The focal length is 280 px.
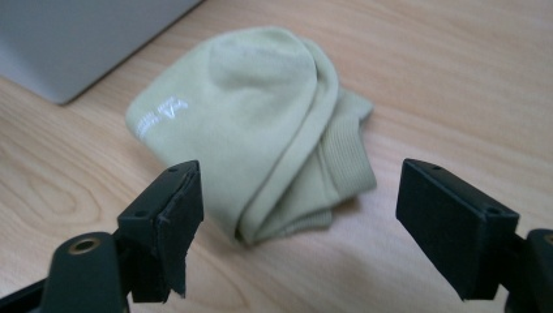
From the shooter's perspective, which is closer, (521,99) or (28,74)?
(28,74)

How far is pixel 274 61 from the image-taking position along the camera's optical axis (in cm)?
14.1

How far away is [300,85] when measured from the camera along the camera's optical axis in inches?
5.48

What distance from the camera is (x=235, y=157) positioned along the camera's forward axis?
11.4 centimetres

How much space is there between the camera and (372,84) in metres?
0.173

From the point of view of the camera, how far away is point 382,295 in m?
0.114

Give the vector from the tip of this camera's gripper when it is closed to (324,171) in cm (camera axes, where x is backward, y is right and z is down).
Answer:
(-1.2, 1.2, 0.0)

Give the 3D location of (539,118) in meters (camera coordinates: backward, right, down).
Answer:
(-0.162, 0.151, -0.022)

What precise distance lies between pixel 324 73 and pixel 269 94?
0.031 meters

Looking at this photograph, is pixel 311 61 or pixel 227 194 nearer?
pixel 227 194

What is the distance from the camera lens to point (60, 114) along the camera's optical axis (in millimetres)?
157

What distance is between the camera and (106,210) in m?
0.130

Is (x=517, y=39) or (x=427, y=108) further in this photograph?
(x=517, y=39)

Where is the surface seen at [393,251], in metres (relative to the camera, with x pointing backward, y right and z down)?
(-0.123, 0.051, 0.041)

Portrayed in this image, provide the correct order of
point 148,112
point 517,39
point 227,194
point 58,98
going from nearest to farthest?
point 227,194, point 148,112, point 58,98, point 517,39

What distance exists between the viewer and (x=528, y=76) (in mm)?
179

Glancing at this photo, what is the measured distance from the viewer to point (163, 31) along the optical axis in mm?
196

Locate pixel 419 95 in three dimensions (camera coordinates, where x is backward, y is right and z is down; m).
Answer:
(-0.169, 0.086, -0.036)

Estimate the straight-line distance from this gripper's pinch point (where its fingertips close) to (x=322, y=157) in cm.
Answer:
2.0

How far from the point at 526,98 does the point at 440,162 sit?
8.0cm

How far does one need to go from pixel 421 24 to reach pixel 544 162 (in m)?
0.120

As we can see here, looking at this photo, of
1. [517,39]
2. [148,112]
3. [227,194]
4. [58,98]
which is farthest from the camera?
[517,39]

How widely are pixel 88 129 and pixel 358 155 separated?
0.464 feet

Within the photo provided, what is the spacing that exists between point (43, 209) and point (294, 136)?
120 mm

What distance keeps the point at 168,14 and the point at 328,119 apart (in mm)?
139

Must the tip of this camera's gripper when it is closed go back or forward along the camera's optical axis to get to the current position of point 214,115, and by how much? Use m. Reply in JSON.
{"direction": "forward", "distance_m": 0.021}

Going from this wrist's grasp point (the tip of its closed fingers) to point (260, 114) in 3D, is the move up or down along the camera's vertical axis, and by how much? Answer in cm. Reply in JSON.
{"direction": "up", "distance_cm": 2.6}
